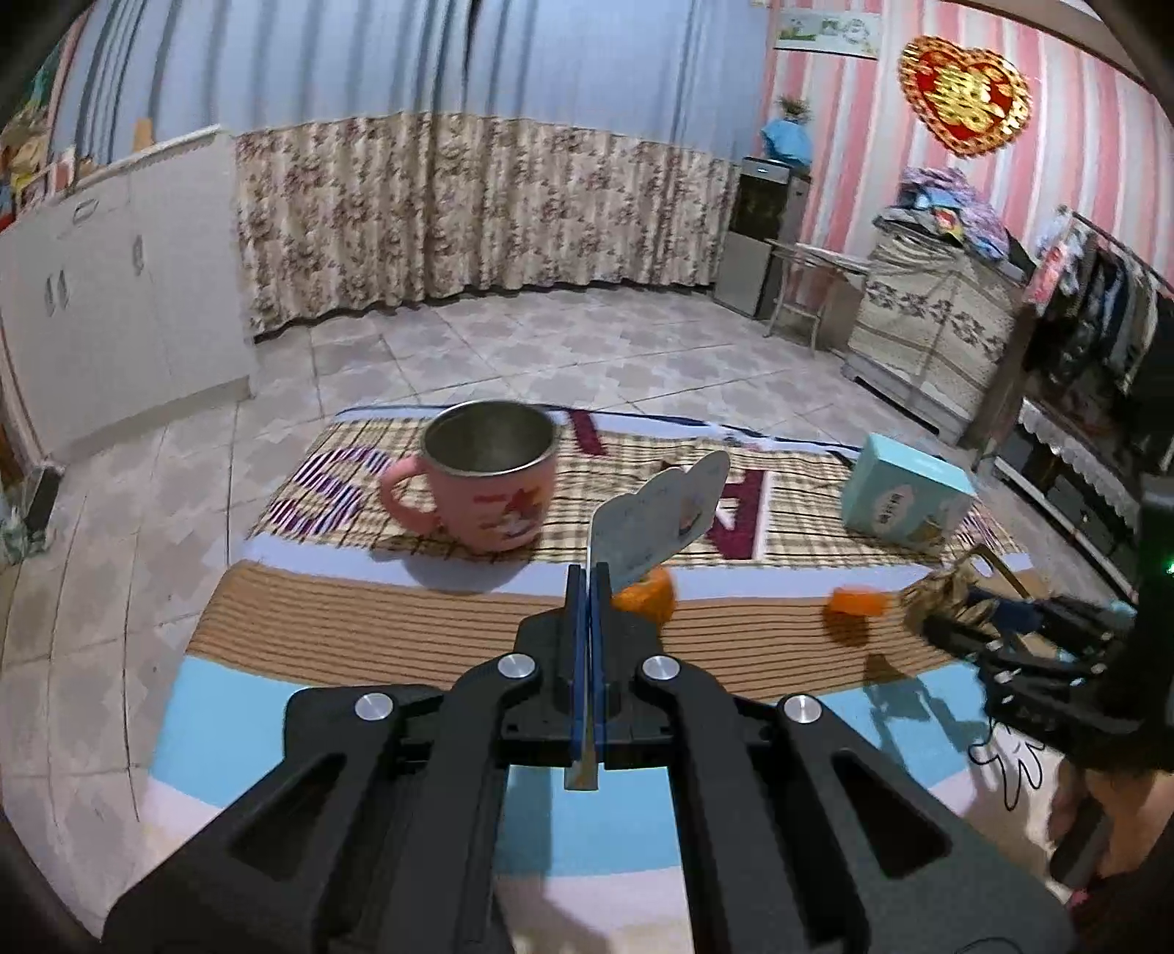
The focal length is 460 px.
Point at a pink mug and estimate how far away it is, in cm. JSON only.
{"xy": [489, 478], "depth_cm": 21.6}
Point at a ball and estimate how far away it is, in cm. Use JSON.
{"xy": [936, 595], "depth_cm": 17.6}
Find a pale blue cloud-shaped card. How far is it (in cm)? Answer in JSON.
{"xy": [661, 522], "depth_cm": 15.5}
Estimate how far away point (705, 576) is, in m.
0.27
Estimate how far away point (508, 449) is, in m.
0.27
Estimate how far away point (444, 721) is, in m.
0.06
